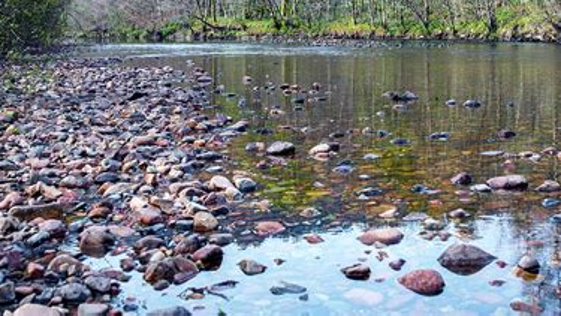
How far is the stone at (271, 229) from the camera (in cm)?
630.1
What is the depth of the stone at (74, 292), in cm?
470.7
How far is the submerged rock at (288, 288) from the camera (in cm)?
490.2
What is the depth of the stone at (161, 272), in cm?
512.5
